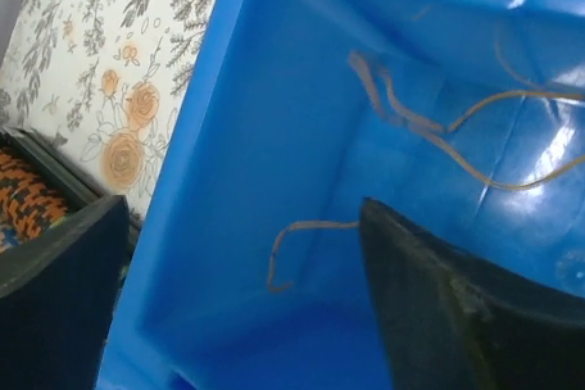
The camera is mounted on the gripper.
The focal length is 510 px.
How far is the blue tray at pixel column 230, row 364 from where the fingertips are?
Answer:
Distance from the fingertips to the blue tray: 0.060 m.
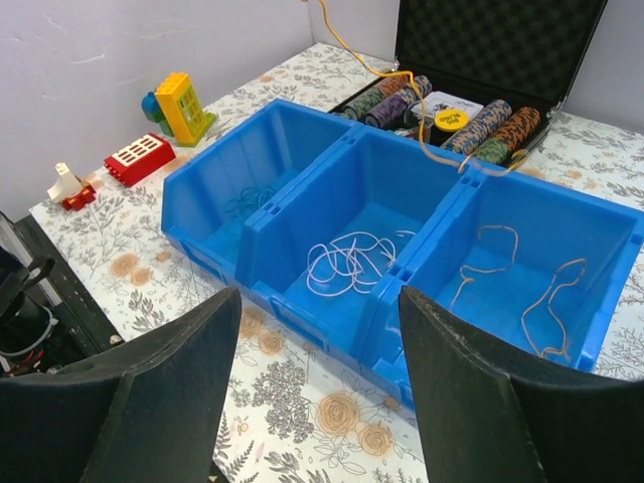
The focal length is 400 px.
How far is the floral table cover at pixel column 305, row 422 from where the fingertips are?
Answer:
Distance from the fingertips to the floral table cover: 0.270 m.
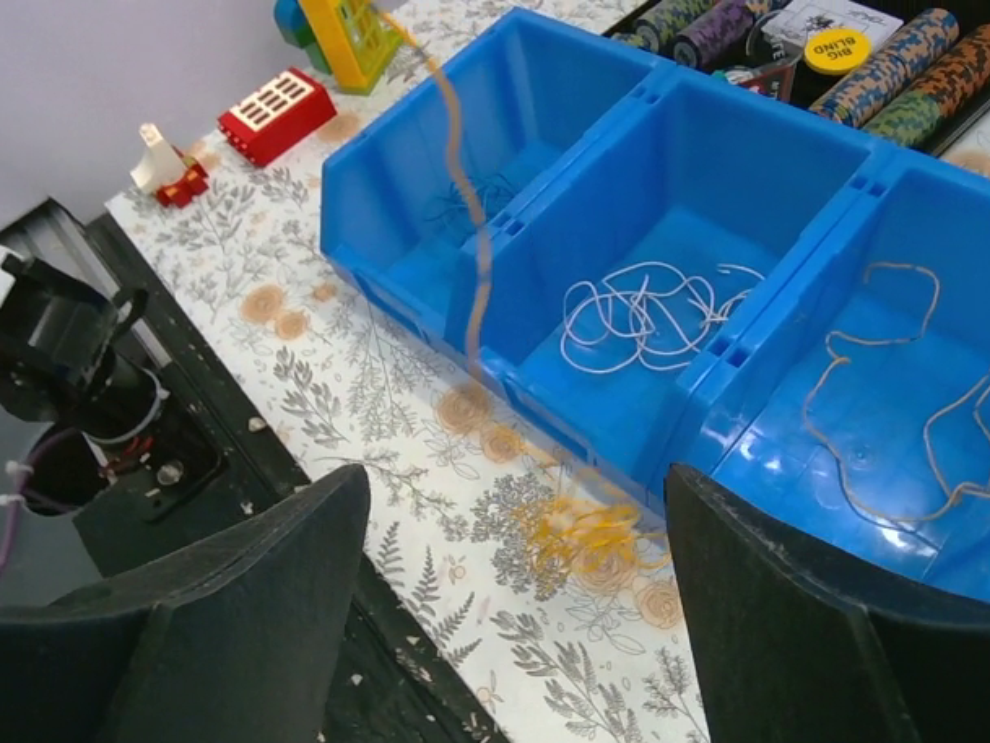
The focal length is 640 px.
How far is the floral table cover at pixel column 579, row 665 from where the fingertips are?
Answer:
Distance from the fingertips to the floral table cover at pixel column 579, row 665: 0.255 m.
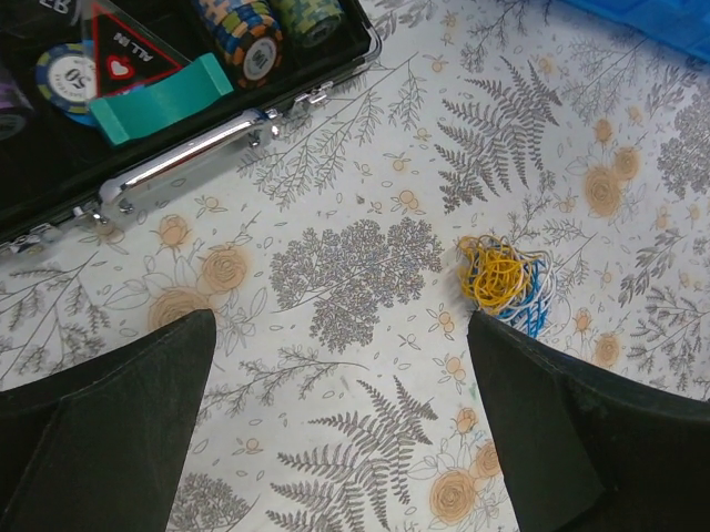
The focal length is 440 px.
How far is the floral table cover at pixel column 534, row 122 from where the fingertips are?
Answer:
Distance from the fingertips to the floral table cover: 0.304 m.
